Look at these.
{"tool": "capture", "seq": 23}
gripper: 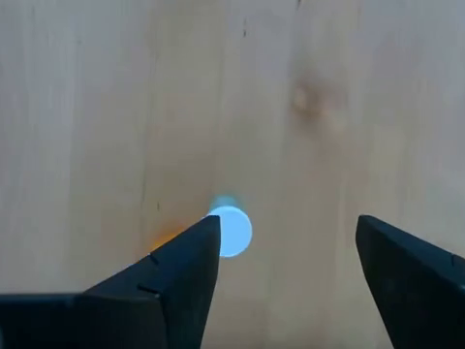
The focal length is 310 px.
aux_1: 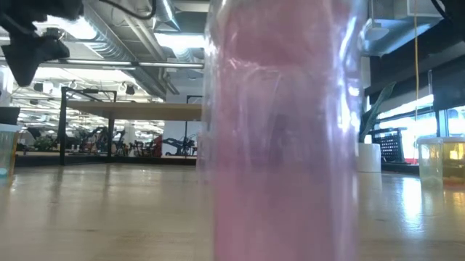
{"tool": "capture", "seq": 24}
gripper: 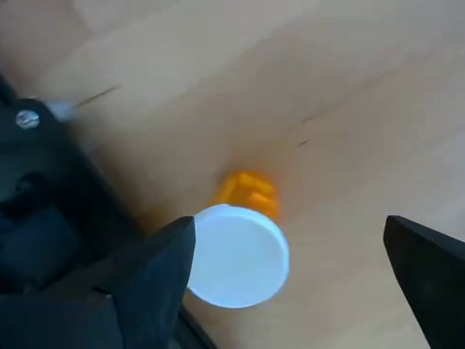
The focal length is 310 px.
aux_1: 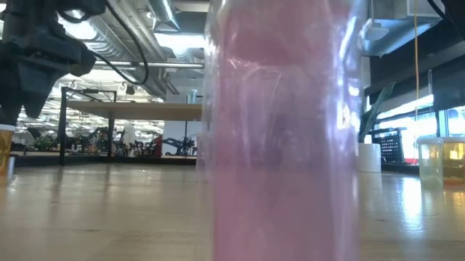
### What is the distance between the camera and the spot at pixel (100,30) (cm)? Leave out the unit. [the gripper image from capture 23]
21.0

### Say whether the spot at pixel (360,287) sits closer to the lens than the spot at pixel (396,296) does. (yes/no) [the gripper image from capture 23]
No.

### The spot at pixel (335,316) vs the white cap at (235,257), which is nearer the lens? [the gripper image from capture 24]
white cap at (235,257)

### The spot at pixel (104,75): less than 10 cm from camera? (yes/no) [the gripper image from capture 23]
No.

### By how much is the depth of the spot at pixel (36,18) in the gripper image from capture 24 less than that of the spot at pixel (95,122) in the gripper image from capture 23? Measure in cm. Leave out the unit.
4.3

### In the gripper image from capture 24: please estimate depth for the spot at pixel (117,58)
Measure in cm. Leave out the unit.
17.3

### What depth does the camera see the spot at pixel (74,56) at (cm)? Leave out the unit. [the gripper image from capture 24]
17.6

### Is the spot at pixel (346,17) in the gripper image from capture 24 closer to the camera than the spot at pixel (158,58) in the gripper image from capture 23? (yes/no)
Yes.

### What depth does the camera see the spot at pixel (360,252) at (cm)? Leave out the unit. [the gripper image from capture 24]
19.2

